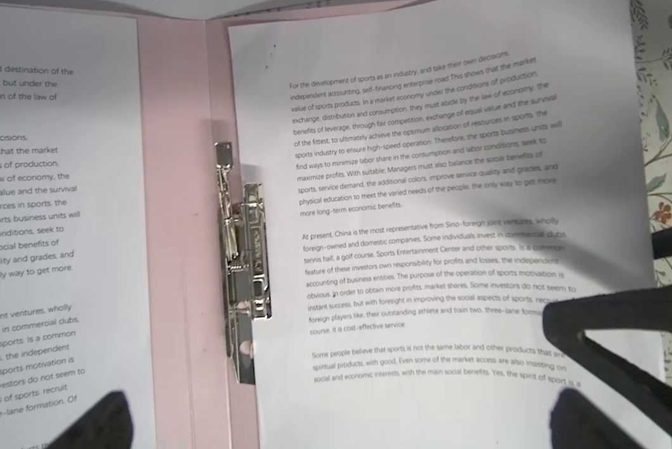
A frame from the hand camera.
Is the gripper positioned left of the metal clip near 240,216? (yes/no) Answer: no
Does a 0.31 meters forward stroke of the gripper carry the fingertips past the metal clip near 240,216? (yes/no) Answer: yes
